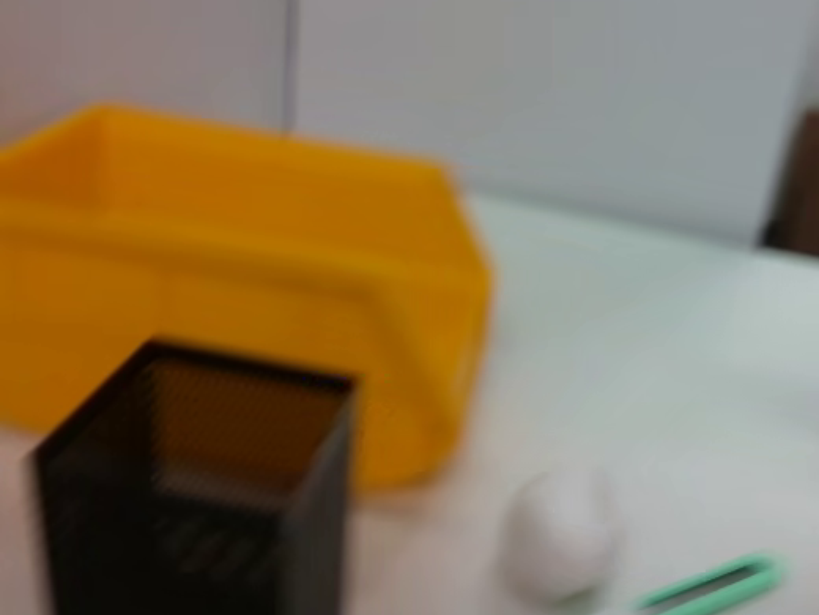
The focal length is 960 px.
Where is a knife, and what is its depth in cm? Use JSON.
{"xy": [711, 588], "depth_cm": 39.9}
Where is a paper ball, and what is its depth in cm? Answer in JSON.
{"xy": [561, 536], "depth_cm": 38.5}
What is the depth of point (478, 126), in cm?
78.6
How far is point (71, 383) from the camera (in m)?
0.415
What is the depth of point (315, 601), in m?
0.299
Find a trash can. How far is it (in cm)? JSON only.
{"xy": [238, 275], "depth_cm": 37.1}
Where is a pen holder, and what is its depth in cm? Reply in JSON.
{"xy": [196, 497], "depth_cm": 25.2}
